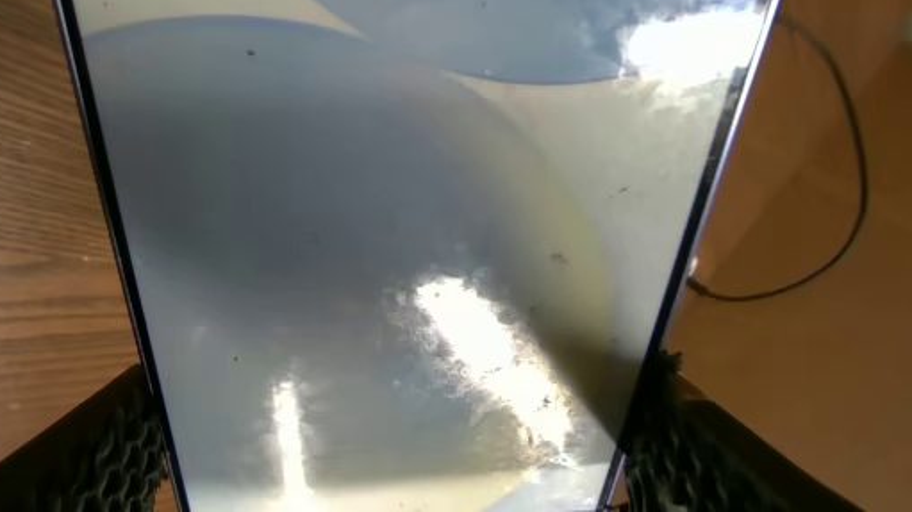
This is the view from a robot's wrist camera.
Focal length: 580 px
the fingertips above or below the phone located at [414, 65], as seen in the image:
below
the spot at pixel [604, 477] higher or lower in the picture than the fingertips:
lower
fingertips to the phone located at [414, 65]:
5.7 cm
